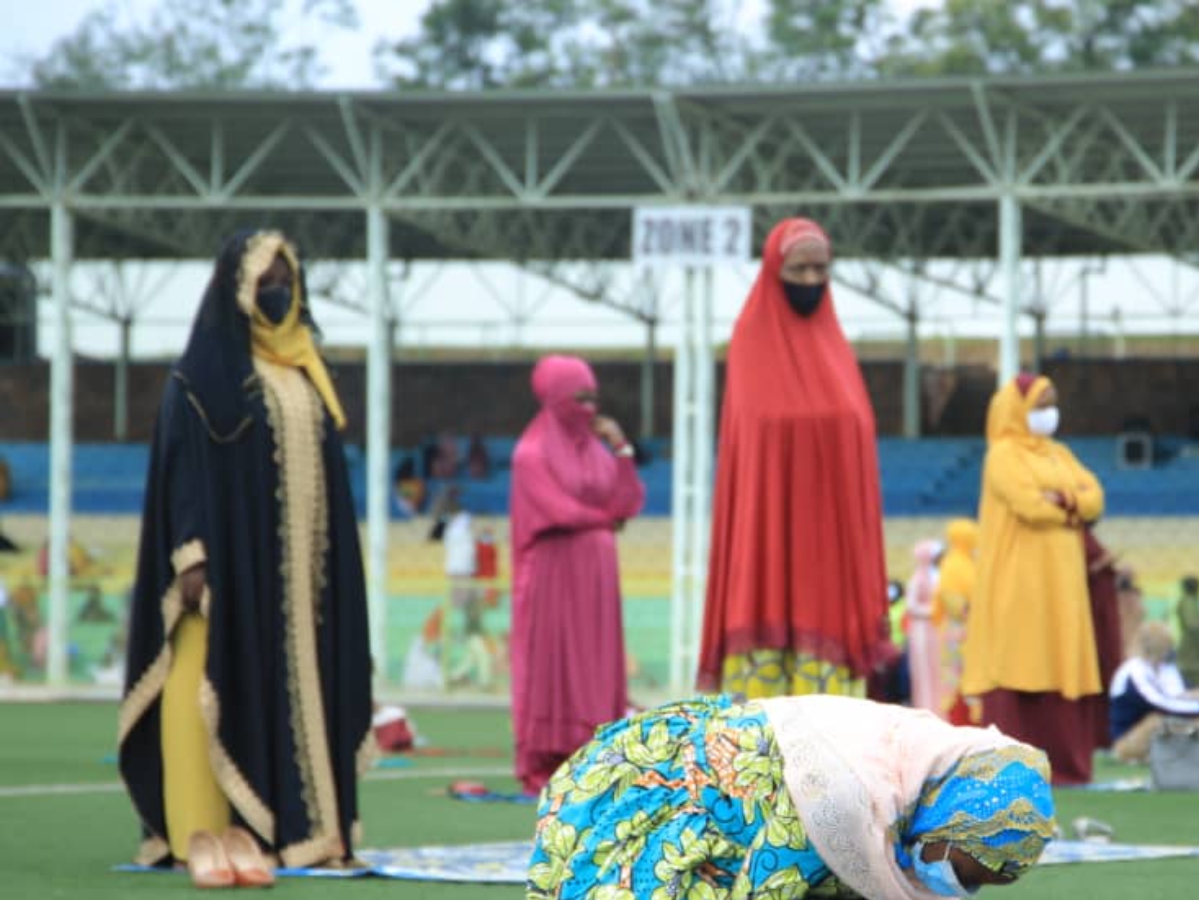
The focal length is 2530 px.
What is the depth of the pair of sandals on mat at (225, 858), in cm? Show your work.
Edges: (186, 865), (274, 865)
True size ≈ 28.5 cm
Size in pixels = 274 - 186 = 88 px
Distance from the camera = focal length * true size / size in pixels = 2530 * 28.5 / 88 = 819.4 cm
